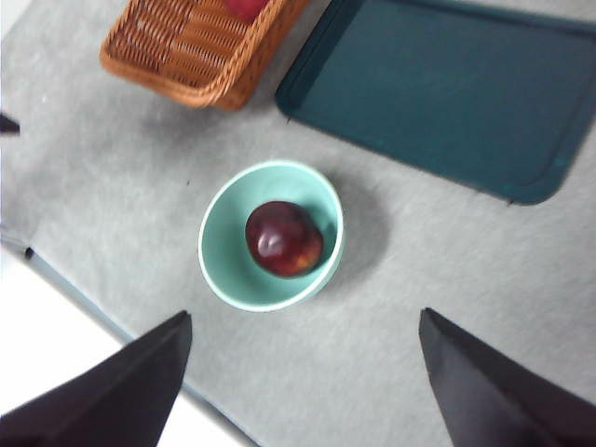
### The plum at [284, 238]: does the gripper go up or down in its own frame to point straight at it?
Shift down.

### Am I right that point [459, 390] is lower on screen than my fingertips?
Yes.

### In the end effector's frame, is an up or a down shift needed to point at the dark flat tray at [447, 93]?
Shift up.

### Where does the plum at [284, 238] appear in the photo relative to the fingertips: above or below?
The plum at [284, 238] appears above the fingertips in the photo.

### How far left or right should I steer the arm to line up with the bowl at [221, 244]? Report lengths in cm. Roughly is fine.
I'd say 7 cm to the left.

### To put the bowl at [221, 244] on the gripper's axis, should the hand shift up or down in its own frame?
The gripper should go down.

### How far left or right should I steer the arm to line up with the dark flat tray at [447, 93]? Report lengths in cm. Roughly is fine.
I'd say 12 cm to the right.

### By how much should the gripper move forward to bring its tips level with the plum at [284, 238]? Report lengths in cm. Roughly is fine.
Around 18 cm forward.

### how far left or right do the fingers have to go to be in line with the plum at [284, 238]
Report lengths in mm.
Approximately 16 mm to the left.

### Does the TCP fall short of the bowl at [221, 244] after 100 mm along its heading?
Yes

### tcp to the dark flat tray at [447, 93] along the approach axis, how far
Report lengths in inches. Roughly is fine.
11 in ahead.

